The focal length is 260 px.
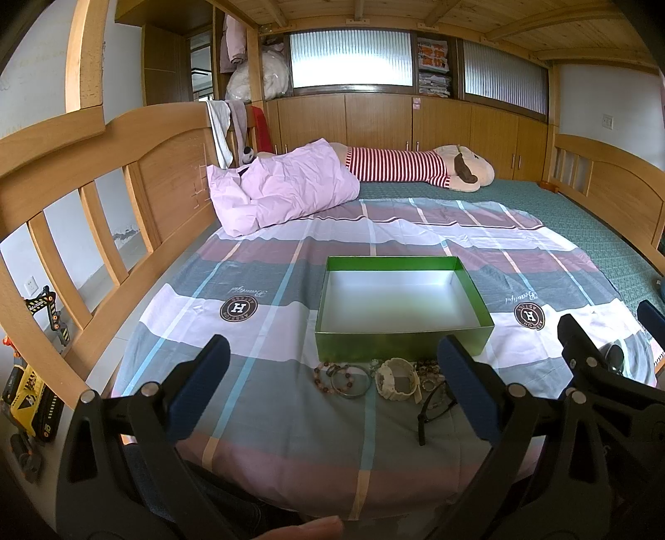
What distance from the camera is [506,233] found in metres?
0.713

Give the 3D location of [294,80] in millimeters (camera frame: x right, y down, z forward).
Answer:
(-226, -1069, 1204)

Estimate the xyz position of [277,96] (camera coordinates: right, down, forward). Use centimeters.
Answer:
(-31.5, -96.1, 122.0)

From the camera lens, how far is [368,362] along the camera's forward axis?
0.376 metres

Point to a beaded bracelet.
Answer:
[322, 376]

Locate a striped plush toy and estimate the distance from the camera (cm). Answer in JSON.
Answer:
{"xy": [416, 166], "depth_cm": 116.7}

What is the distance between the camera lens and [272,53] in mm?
1079

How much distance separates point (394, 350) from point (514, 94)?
1.821m

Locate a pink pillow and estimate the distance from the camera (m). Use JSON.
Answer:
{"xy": [278, 191], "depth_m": 0.818}

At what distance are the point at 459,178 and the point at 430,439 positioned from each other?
1.154 m

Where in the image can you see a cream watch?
(397, 379)

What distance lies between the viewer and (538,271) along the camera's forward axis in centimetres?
53.1

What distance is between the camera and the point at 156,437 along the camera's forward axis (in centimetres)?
4.5

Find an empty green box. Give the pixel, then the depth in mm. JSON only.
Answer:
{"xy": [398, 344], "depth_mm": 347}

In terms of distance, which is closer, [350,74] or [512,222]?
[512,222]

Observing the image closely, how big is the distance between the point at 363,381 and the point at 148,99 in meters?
2.447

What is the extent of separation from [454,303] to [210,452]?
0.500 metres

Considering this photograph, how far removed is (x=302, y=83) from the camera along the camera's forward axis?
1.216m

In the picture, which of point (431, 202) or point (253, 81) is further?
point (253, 81)

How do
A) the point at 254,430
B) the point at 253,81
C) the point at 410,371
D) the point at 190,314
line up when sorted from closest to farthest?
the point at 254,430, the point at 410,371, the point at 190,314, the point at 253,81

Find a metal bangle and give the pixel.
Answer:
[351,381]

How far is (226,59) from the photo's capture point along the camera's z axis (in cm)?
104.5

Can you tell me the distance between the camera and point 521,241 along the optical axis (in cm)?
66.3
